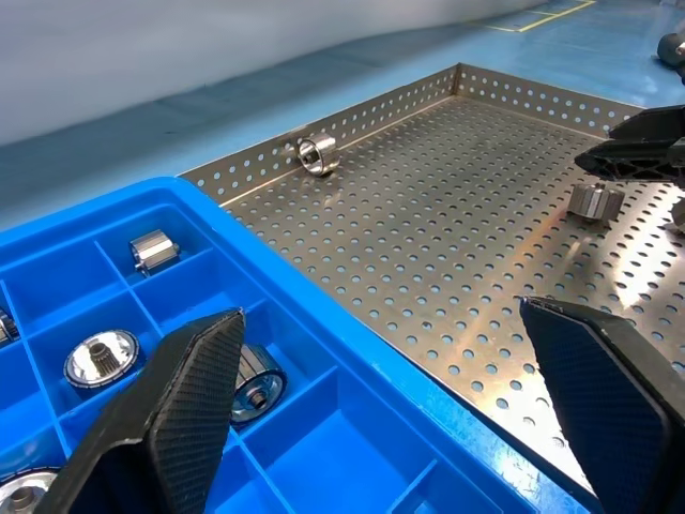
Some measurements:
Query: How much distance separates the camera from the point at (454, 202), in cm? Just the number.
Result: 35.5
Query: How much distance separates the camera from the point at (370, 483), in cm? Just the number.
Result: 18.6
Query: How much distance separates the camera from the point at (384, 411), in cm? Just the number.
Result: 17.4
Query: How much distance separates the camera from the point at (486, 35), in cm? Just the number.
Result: 78.7
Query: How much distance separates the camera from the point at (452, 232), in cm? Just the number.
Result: 32.4
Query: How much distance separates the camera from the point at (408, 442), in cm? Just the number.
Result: 17.0
